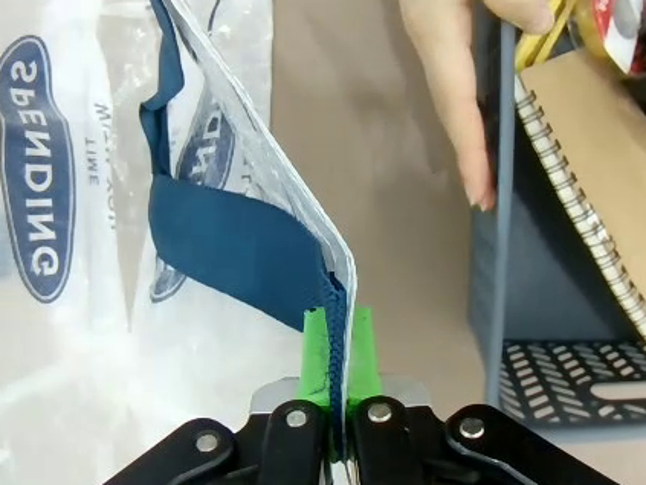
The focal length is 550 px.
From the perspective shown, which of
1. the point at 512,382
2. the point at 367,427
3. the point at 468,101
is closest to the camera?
the point at 367,427

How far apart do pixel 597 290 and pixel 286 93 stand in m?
0.25

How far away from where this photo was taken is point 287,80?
36.2 cm

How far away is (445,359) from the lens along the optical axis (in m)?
0.37

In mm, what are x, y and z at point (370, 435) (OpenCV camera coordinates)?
(8, 36, 98)

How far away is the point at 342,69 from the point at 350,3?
0.05 metres

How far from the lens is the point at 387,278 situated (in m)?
0.37

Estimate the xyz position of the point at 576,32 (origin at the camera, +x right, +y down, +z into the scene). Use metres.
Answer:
(0.157, -0.131, 0.302)

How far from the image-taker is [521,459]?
8.8cm

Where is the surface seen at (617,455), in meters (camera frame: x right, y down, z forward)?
(0.227, 0.170, 0.367)

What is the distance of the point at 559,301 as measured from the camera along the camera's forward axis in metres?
0.35

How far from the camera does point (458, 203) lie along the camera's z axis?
358 mm

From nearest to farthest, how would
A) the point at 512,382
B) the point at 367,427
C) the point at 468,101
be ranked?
the point at 367,427 → the point at 468,101 → the point at 512,382

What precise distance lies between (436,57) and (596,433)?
0.20 meters

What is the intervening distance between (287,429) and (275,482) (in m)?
0.01

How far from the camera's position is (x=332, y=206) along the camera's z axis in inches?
14.43

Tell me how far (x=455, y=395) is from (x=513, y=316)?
70 millimetres

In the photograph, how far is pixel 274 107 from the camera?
365 millimetres

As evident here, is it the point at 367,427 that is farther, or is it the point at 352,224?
the point at 352,224

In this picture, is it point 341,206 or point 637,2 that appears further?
point 341,206

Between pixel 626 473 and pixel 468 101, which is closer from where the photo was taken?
pixel 468 101

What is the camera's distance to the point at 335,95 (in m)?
0.36

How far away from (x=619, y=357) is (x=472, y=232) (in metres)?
0.13
